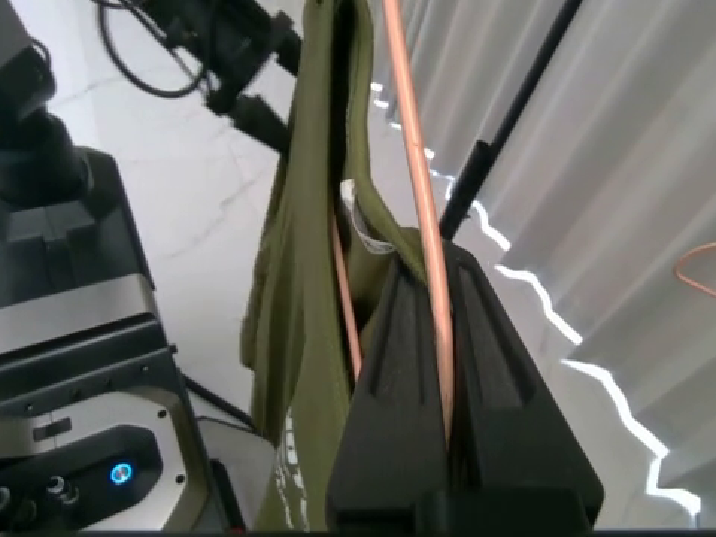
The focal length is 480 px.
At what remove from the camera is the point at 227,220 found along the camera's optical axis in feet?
5.138

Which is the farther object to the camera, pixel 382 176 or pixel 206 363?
pixel 382 176

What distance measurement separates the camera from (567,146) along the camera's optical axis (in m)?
1.443

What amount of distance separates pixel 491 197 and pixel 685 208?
740 mm

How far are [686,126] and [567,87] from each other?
1.276ft

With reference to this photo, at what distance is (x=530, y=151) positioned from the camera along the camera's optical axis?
1595 millimetres

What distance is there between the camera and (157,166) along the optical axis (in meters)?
1.659

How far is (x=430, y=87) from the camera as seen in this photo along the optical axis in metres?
1.935

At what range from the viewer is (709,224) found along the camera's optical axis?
1100 millimetres

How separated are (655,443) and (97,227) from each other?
1500 millimetres

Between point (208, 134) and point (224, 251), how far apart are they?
0.565 metres

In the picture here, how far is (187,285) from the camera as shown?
1.381 meters

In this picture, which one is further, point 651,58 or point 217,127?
point 217,127

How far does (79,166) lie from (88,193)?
30 mm

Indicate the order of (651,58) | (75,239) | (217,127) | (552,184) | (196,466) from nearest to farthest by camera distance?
1. (196,466)
2. (75,239)
3. (651,58)
4. (552,184)
5. (217,127)

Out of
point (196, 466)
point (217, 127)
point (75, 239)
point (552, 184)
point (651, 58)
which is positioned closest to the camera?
point (196, 466)

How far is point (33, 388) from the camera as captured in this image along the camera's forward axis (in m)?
0.451

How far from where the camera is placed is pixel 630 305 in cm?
131.5

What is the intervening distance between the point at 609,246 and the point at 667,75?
1.563ft

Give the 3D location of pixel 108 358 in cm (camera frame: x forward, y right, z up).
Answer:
(47.3, -23.6, -8.5)

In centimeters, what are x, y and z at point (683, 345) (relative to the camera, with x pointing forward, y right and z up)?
(122.8, 86.9, -20.5)

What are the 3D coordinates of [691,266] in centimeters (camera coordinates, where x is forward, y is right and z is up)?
(116.0, 84.0, 0.6)

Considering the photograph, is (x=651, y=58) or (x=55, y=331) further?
(x=651, y=58)
